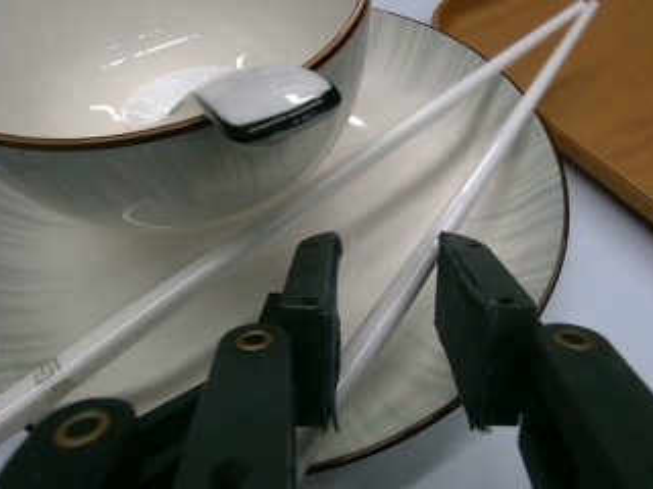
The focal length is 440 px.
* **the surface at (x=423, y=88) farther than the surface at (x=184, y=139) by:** 8.9 cm
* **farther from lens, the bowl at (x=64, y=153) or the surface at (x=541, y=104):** The surface at (x=541, y=104)
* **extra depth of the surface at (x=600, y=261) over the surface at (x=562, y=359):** 8.2 cm
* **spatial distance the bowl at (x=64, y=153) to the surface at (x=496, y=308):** 8.1 cm
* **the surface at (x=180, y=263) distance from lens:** 14.6 cm
